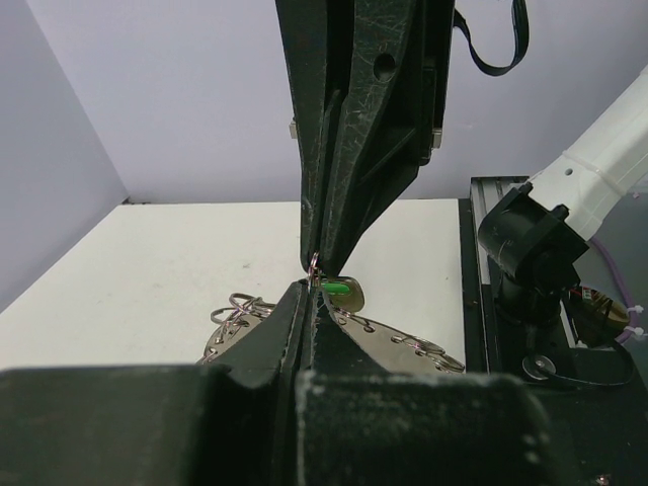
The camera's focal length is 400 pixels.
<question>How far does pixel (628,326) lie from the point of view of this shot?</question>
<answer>42.4 cm</answer>
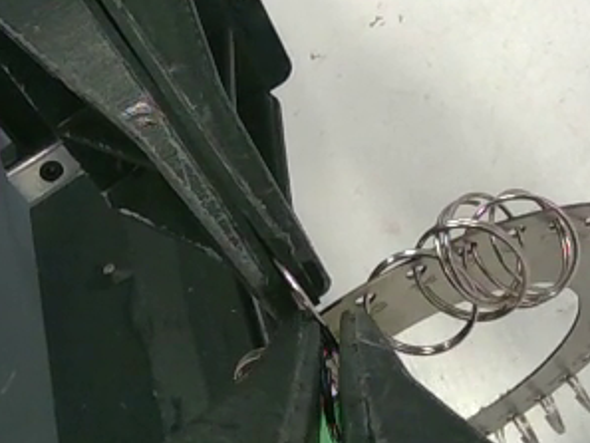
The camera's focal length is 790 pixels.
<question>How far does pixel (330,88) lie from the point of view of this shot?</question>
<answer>46.4 cm</answer>
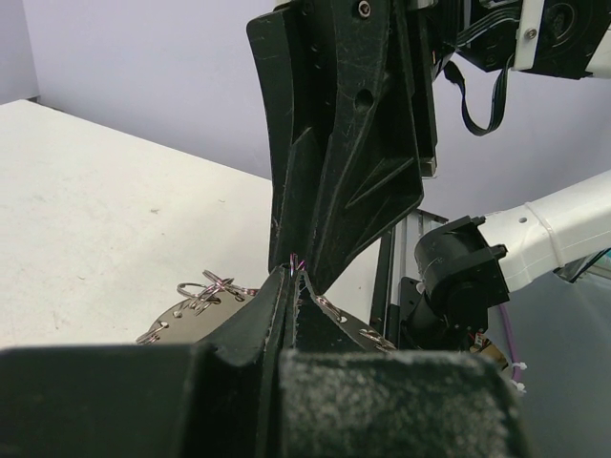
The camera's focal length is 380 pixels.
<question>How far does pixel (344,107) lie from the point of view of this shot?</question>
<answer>15.2 cm</answer>
